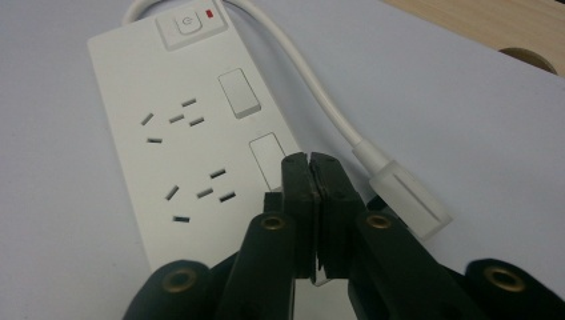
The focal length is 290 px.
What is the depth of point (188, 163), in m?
0.143
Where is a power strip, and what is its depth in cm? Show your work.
Position in the image: (204, 142)
Edges: (118, 157), (279, 111)
Apparent size = √((279 - 118)² + (157 - 111)²) = 167 px
Actual size ≈ 8.5 cm
Depth = focal length · actual size / apparent size = 290 · 8.5 / 167 = 14.8 cm
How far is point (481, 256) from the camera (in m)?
0.146
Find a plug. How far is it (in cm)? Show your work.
Position in the image: (395, 184)
Edges: (358, 144), (438, 230)
Apparent size = √((438 - 358)² + (230 - 144)²) = 117 px
Actual size ≈ 5.1 cm
Depth = focal length · actual size / apparent size = 290 · 5.1 / 117 = 12.6 cm
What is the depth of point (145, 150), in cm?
14.7
